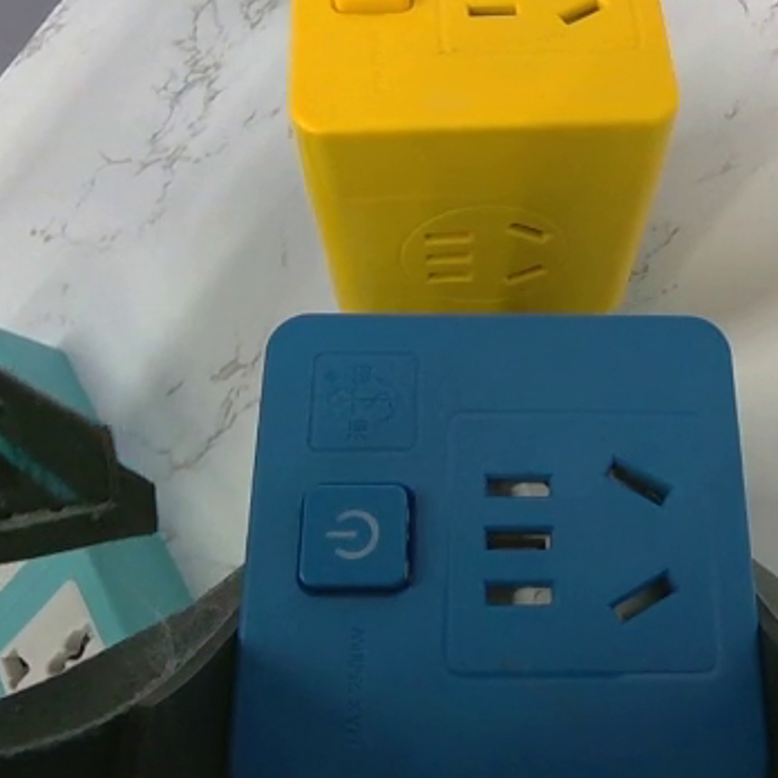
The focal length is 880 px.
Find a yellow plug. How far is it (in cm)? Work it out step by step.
Pixel: (486, 88)
Edge pixels: (291, 100), (676, 100)
Size in the image = 676 − 291 = 385 px
Actual size ≈ 5.7 cm
Distance from the camera = focal length × actual size ÷ size in the image = 880 × 5.7 ÷ 385 = 13.0 cm
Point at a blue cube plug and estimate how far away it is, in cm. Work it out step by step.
Pixel: (501, 604)
Edge pixels: (247, 564), (750, 564)
Size in the image = 750 − 247 = 503 px
Actual size ≈ 5.9 cm
Distance from the camera = focal length × actual size ÷ size in the image = 880 × 5.9 ÷ 503 = 10.3 cm
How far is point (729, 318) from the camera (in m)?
0.205
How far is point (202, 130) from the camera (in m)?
0.306
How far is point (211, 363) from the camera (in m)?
0.273
